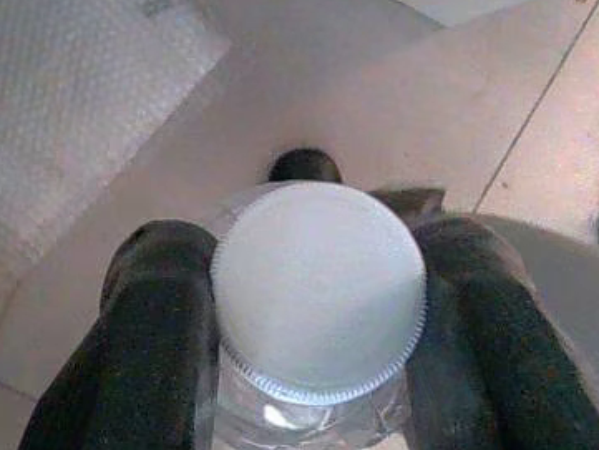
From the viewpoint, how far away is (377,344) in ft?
0.269

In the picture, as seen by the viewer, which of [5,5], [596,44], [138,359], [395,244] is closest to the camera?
[138,359]

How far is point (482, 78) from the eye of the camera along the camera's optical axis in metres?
0.612

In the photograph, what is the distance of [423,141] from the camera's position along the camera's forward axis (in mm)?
620

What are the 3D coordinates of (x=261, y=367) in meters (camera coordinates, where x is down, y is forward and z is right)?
(0.018, 0.083, -0.005)

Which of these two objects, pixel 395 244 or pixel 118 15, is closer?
pixel 395 244

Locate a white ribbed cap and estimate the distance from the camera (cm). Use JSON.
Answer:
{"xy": [319, 301], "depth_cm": 8.4}

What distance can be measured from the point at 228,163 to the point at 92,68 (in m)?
0.142

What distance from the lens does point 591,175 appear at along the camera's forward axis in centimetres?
64.4

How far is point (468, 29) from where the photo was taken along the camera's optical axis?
0.601m

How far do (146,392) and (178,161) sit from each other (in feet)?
1.785

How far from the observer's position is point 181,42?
1.856ft

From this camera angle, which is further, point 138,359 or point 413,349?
point 413,349

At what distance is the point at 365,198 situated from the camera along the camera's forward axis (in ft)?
0.295

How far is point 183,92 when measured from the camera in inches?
22.69

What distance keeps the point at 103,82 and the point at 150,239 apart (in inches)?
20.22

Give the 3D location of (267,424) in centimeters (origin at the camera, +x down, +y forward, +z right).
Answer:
(3.0, 10.3, -0.5)

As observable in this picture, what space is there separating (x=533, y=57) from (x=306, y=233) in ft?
1.923
